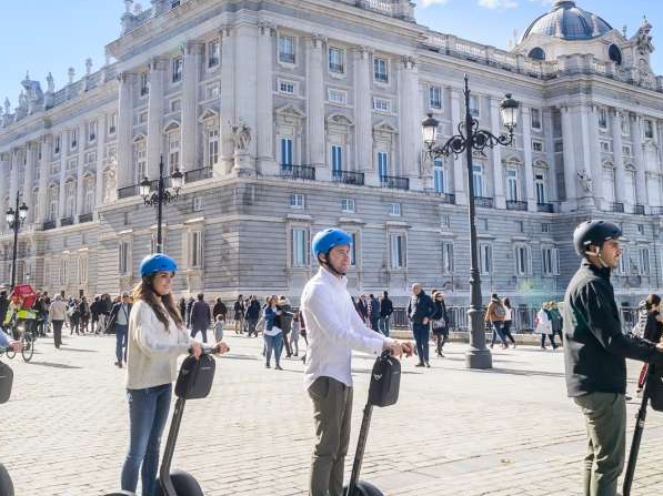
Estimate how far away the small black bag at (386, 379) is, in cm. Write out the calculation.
Edge pixels: (388, 352), (381, 407)
True size ≈ 26.8 cm
Apparent size = √((388 − 381)² + (407 − 352)²) = 55 px
Focal length ≈ 670 px
Depth = focal length × true size / apparent size = 670 × 26.8 / 55 = 326.5 cm
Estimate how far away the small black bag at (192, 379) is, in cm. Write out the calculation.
Edge pixels: (203, 353), (202, 398)
True size ≈ 23.7 cm
Apparent size = √((203 − 202)² + (398 − 353)²) = 45 px
Depth = focal length × true size / apparent size = 670 × 23.7 / 45 = 352.9 cm
